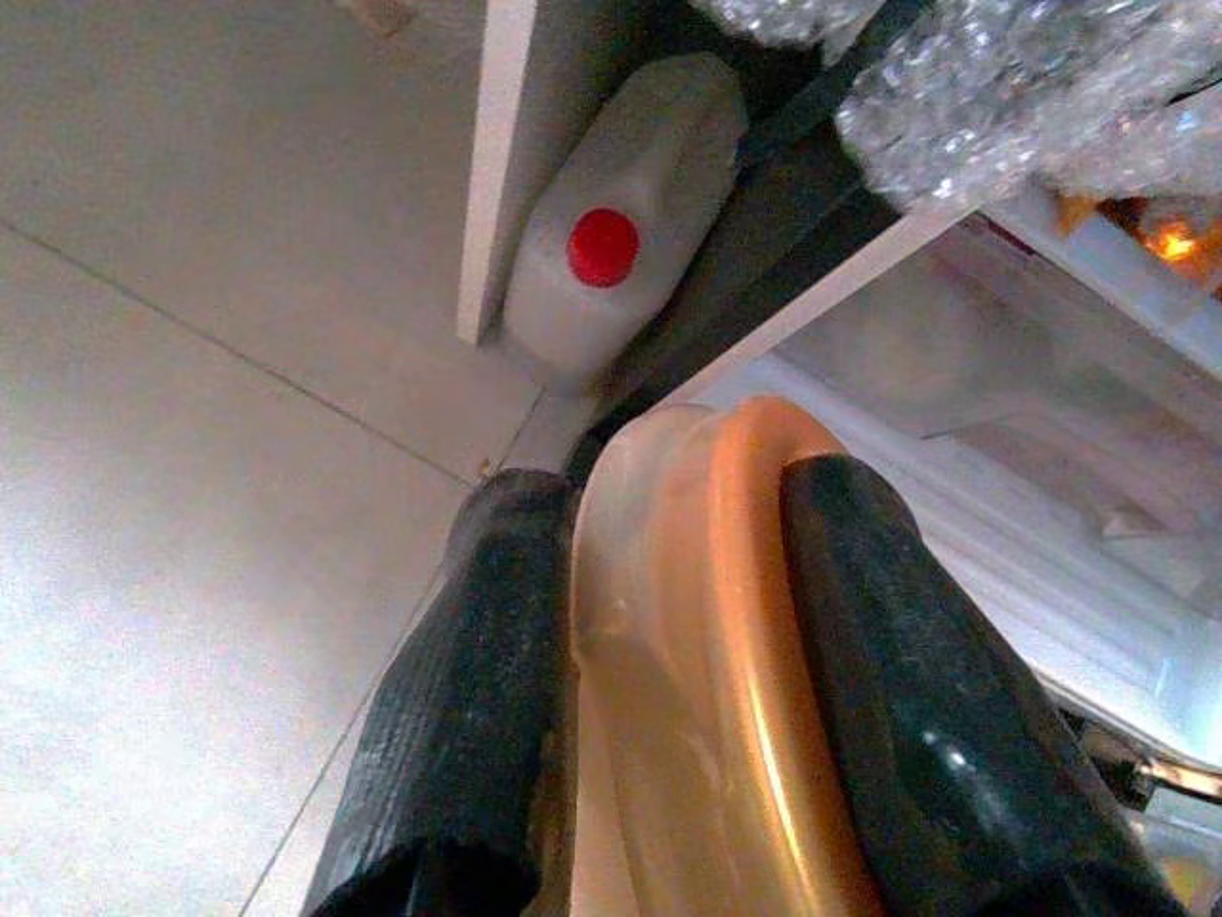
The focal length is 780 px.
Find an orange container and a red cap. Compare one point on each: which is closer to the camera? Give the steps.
Orange container: at (697, 652), depth: about 7.0 cm
Red cap: at (621, 218), depth: about 45.0 cm
Compare the depths: 7.0 < 45.0
Answer: orange container
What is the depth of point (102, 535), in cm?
58.4
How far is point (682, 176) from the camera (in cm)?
45.9
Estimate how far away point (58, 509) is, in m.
0.579
